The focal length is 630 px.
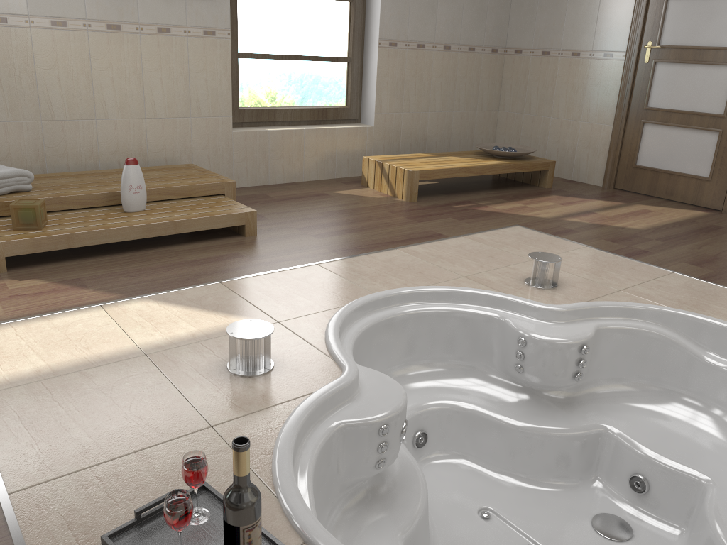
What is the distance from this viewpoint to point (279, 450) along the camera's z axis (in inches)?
62.1

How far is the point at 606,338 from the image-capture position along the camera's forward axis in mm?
2639

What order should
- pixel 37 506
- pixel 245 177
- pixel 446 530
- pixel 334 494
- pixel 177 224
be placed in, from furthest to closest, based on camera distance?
pixel 245 177 > pixel 177 224 > pixel 446 530 > pixel 334 494 > pixel 37 506

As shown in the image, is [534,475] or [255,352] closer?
[255,352]

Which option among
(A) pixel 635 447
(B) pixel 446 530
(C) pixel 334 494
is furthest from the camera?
(A) pixel 635 447

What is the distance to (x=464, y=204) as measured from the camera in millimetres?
4406

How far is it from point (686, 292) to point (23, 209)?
3027mm

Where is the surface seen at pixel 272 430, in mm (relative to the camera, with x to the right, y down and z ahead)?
(-244, 425, 1696)

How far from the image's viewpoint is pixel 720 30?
439cm

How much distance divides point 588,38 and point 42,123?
4.13 m

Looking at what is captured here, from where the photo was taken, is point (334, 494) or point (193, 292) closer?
point (334, 494)

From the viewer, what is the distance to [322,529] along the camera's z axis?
52.2 inches

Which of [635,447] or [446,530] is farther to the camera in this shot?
[635,447]

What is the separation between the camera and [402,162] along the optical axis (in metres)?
4.62

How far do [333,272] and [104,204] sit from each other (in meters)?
1.31

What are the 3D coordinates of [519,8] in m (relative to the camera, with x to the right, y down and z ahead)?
(1.39, -2.36, 5.62)

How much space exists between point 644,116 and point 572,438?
3343mm

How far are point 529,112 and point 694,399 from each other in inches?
146

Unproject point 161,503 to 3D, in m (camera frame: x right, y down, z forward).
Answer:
(-0.45, 0.52, 1.41)

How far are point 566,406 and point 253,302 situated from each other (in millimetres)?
1358

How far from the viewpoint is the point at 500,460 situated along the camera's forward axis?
257 centimetres

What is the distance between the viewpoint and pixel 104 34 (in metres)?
3.72

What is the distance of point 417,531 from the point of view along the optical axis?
1980 mm
